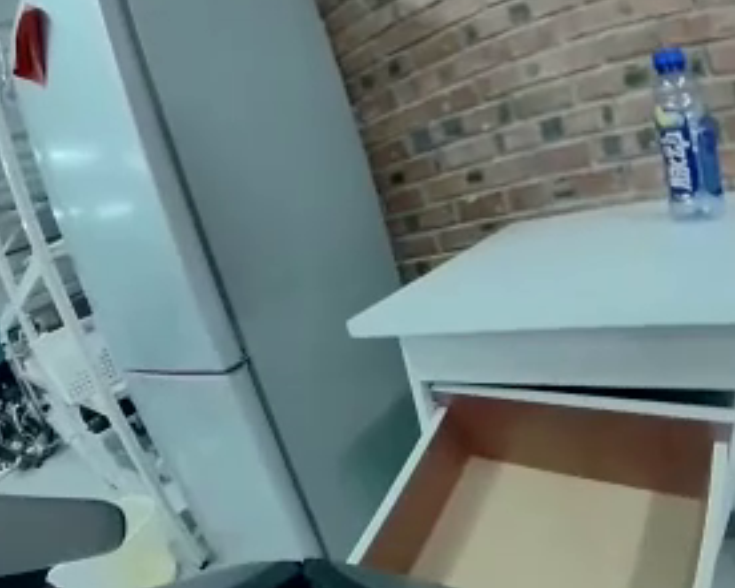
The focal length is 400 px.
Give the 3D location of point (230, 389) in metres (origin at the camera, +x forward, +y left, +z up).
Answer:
(0.566, 0.204, -0.141)

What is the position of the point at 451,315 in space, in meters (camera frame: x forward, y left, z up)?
(0.350, -0.072, -0.017)

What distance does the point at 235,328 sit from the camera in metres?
0.590

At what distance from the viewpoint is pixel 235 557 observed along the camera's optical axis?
0.878 meters

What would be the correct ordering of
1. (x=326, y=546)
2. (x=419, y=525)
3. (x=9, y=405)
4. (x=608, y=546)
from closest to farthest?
1. (x=608, y=546)
2. (x=419, y=525)
3. (x=326, y=546)
4. (x=9, y=405)

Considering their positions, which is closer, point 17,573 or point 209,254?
point 17,573

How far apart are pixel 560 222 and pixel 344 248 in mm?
406

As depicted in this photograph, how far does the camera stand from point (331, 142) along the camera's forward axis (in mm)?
835

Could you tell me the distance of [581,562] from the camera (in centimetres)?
32.6

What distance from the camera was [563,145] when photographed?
2.467 ft

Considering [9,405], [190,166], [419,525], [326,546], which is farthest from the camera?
[9,405]

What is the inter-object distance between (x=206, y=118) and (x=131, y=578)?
1.158 meters

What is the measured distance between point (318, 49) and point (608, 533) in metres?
0.984

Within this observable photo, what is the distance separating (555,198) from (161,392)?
878 mm

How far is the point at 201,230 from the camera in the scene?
1.845ft

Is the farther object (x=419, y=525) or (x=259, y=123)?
(x=259, y=123)

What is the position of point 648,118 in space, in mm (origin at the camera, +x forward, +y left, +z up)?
(651, -498, 321)

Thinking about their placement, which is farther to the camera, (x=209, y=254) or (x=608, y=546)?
(x=209, y=254)

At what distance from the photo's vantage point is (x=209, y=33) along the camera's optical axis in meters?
0.613

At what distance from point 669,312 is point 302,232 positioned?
1.955ft

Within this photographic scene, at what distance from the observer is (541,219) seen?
794 millimetres

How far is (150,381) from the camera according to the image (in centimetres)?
74.0

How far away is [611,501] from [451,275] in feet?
1.025
